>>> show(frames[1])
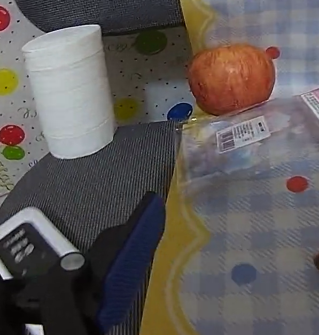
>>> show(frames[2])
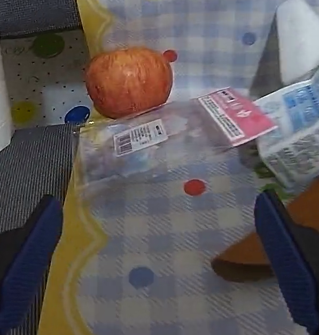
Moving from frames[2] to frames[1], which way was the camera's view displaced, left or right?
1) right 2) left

2

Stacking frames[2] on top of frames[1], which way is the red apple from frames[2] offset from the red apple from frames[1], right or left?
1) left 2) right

1

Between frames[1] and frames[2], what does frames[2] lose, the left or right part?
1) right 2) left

2

